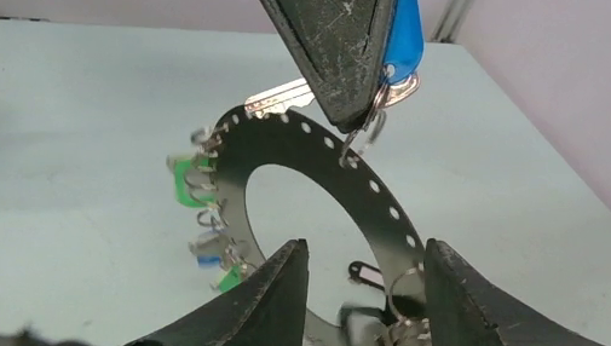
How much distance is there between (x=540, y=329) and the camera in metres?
0.079

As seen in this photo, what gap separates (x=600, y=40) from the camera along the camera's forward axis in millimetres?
681

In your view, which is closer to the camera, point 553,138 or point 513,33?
point 553,138

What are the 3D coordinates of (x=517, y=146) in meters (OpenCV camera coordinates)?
(0.307, -0.038, 0.725)

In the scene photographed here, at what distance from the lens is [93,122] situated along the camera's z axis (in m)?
0.538

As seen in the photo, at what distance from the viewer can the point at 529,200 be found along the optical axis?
25.29 inches

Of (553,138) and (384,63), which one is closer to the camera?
(384,63)

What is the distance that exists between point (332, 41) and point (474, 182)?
537 millimetres

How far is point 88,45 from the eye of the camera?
62.2 cm

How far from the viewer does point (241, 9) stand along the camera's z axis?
78.5cm

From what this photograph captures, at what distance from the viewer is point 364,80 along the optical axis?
0.143 meters

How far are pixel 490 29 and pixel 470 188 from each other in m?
0.368

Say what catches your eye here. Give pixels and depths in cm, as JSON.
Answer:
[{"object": "blue-headed silver key", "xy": [401, 13], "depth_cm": 14.6}]

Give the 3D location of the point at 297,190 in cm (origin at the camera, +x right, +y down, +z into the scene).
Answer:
(-0.7, 1.9, 54.6)

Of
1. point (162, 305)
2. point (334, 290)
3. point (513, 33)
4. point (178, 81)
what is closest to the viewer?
point (162, 305)

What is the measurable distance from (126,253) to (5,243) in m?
0.086

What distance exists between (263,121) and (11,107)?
0.446 meters

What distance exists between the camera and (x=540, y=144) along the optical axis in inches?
29.43
